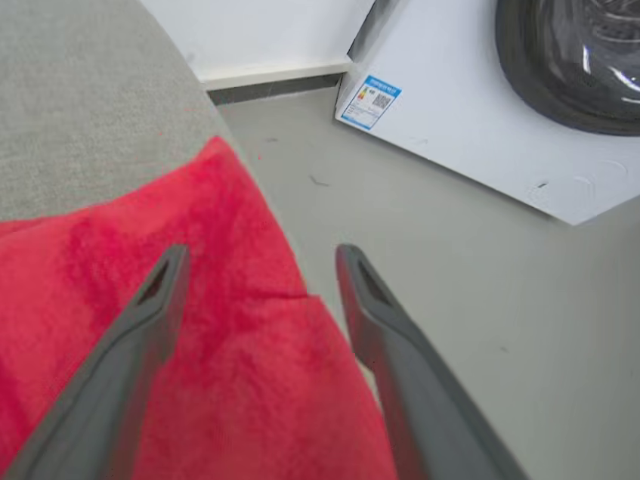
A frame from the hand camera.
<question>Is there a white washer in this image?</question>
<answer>yes</answer>
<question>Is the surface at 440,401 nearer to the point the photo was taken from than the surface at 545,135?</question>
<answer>yes</answer>
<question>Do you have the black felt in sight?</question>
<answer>no</answer>
